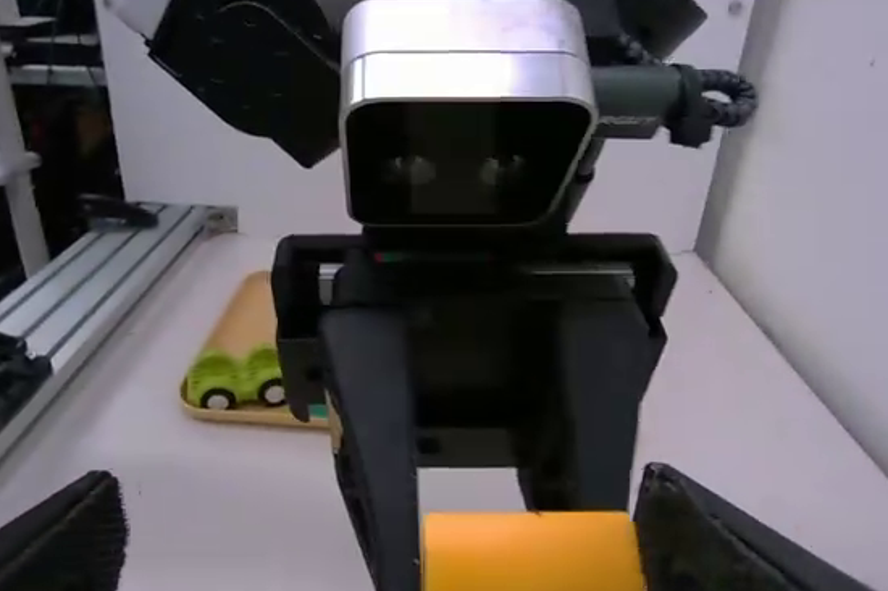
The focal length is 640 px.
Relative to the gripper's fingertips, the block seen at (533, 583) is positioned twenty-one millimetres right, two millimetres down and thirteen millimetres back.
